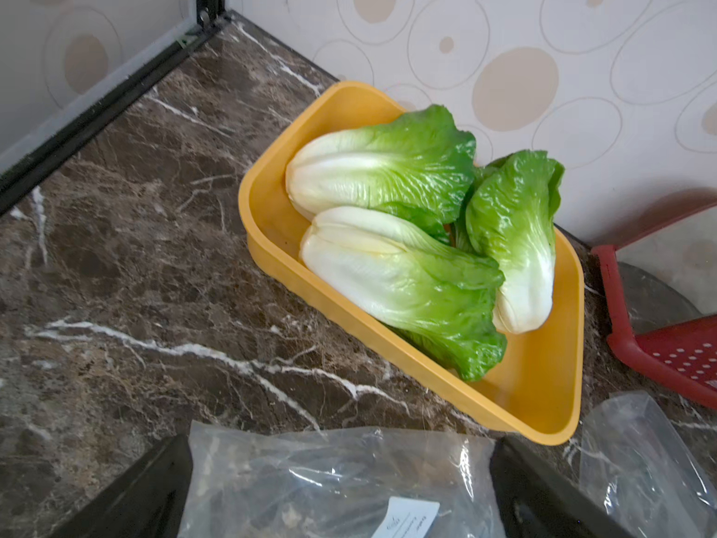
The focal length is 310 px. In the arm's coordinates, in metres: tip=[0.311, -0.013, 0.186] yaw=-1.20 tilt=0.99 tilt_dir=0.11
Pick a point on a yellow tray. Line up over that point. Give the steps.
Yellow tray: at (525, 399)
Spot straight below the gripper: (255, 451)
Gap right in the picture ≈ 0.270 m
Gap up in the picture ≈ 0.044 m
Picture right, in the arm's axes = (cos(yaw), sin(yaw)) = (cos(-1.20), sin(-1.20)) = (0.362, -0.932)
Picture up, in the arm's axes = (-sin(yaw), cos(yaw)) = (0.932, 0.362)
Move = gap right · picture right + gap up · picture up = 0.270 · (0.362, -0.932) + 0.044 · (0.932, 0.362) = (0.139, -0.236) m
Goal = tip + move = (0.311, -0.013) + (0.139, -0.236) = (0.450, -0.249) m
Length of the move = √(0.139² + (-0.236)²) = 0.274 m
Already lined up (within 0.02 m)? 0.274 ≥ 0.02, so no
